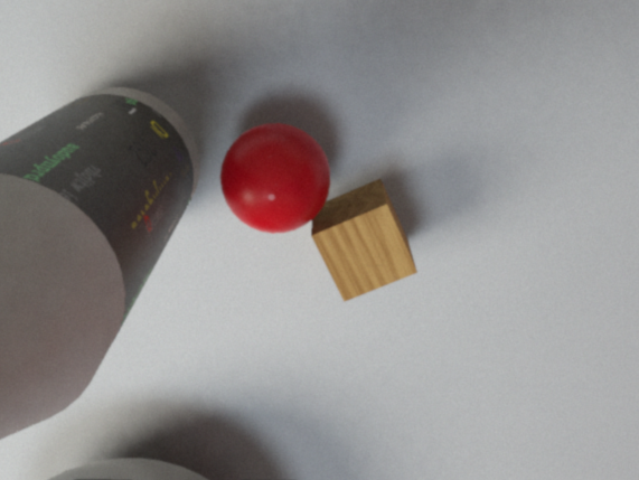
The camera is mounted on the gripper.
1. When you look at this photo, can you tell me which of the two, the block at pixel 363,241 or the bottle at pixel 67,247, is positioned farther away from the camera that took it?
block
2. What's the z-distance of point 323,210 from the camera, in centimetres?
27.4
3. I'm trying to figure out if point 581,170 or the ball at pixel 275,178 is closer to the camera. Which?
ball at pixel 275,178
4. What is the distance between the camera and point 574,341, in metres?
0.311
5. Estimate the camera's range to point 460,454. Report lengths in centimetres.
33.8
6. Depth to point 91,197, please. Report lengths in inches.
6.8
